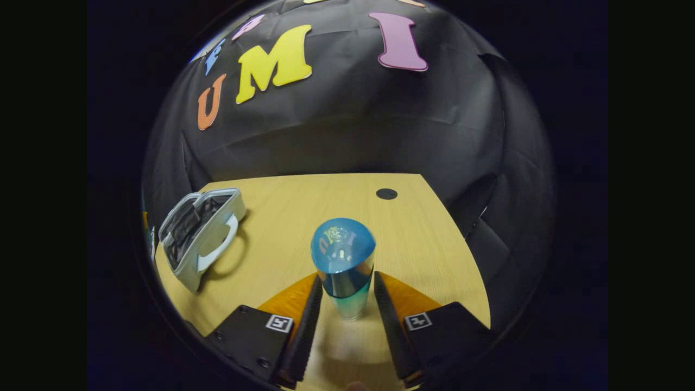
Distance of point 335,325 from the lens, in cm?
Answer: Depth: 14.3 centimeters.
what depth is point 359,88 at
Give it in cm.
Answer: Approximately 37.7 centimeters.
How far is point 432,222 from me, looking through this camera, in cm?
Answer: It's 29.1 centimeters away.
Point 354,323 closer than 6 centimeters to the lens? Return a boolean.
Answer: False
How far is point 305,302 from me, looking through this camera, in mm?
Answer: Approximately 93 millimeters.
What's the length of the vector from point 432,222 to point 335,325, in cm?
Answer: 25.2 centimeters or so.
